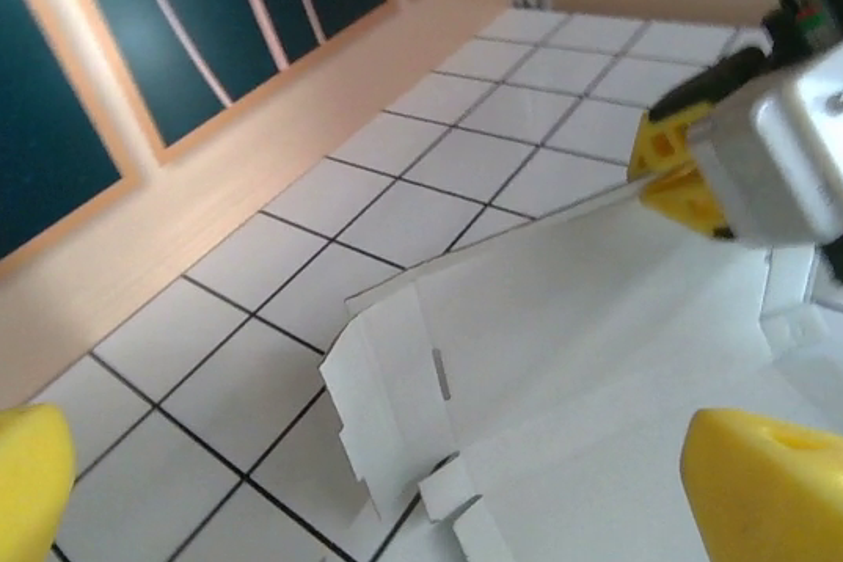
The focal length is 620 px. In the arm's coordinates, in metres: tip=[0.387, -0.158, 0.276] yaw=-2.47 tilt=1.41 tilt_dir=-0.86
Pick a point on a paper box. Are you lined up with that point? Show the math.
Paper box: at (402, 375)
Where the gripper would land if lowered vertically: below the image
Offset right in the image ≈ -0.019 m
Offset up in the image ≈ 0.143 m
Image right, in the arm's axes = (cos(yaw), sin(yaw)) = (cos(-2.47), sin(-2.47)) = (-0.783, -0.622)
Image up, in the arm's axes = (-sin(yaw), cos(yaw)) = (0.622, -0.783)
Move = offset right × image right + offset up × image up = -0.019 × (-0.783, -0.622) + 0.143 × (0.622, -0.783) = (0.104, -0.100) m
Target = tip + move = (0.387, -0.158) + (0.104, -0.100) = (0.491, -0.258) m
Length of the move = √(0.104² + (-0.100)²) = 0.144 m
Lined up (within 0.02 m)? 0.144 ≥ 0.02, so no
